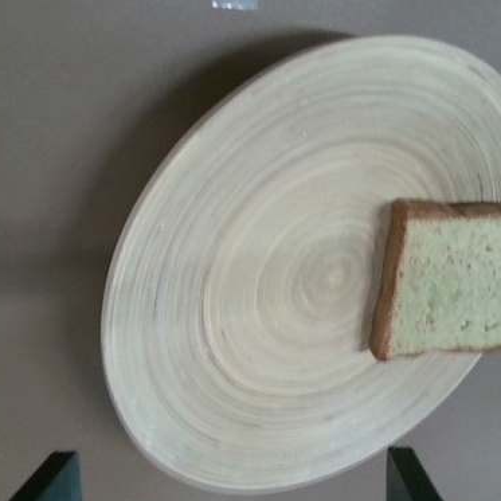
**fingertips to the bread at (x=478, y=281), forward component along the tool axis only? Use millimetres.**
182 millimetres.

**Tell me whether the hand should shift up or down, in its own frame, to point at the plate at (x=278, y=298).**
Up.

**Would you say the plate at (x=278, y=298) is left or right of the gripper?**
Right.

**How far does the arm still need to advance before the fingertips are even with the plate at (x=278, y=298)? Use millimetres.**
156 millimetres.

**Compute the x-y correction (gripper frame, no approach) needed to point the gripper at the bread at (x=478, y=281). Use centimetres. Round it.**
Right: 15 centimetres / up: 3 centimetres.

